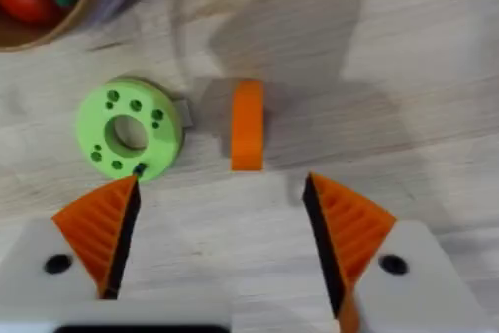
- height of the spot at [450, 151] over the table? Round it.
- about 0 cm
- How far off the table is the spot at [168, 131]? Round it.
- about 2 cm
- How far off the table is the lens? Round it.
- about 30 cm
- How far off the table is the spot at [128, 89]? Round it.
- about 2 cm
